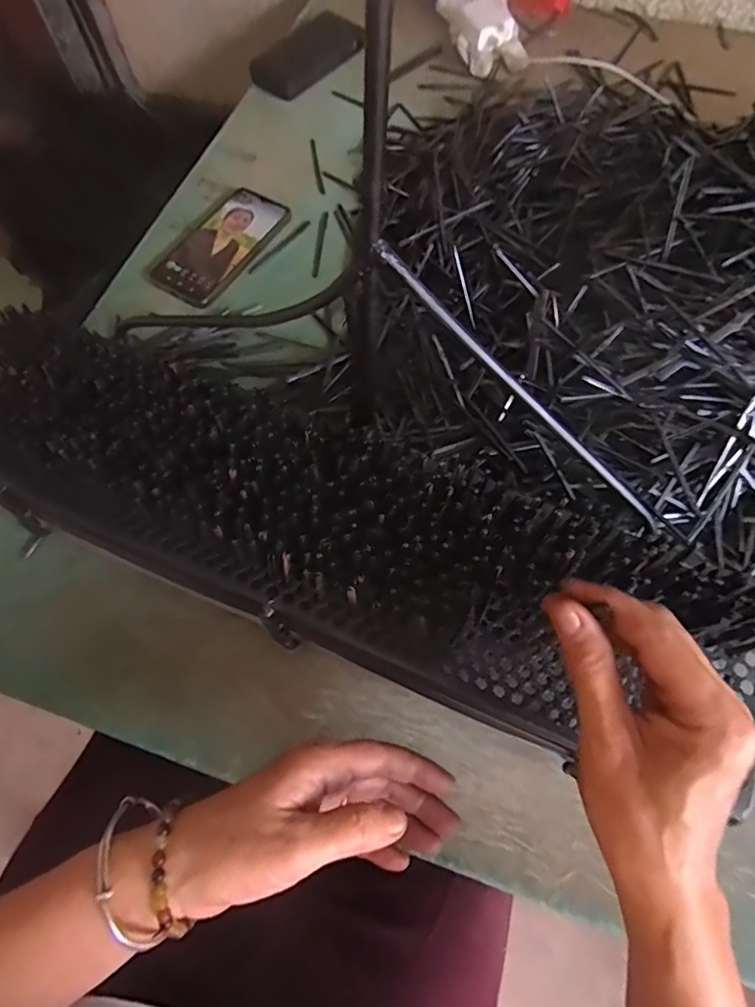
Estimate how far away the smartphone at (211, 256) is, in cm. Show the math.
Edges: (264, 197), (173, 295)
Real size parallel to the image plane: about 14.5 cm
Apparent size = sqrt((264 - 173)^2 + (295 - 197)^2) = 134 px
Focal length: about 540 px
Depth = focal length * real size / apparent size = 540 * 14.5 / 134 = 58.4 cm
